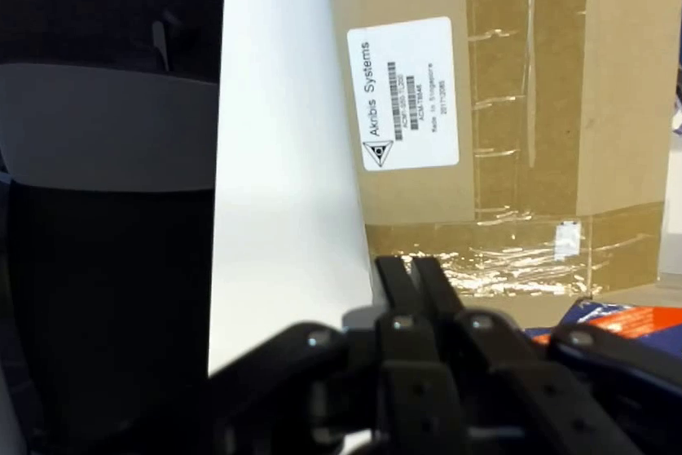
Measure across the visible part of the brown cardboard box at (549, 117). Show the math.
Real span ≈ 15.9 cm
Opposite edges: (349, 117), (670, 117)
Span in the image = 670 - 349 = 321 px
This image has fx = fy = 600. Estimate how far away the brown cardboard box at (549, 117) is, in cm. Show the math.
Depth = focal length × real span / span in the image = 600 × 15.9 / 321 = 29.7 cm
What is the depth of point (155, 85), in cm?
49.5
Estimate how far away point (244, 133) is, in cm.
37.2
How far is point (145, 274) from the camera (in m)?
0.795
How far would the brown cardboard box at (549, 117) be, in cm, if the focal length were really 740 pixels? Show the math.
Depth = focal length × real span / span in the image = 740 × 15.9 / 321 = 36.7 cm
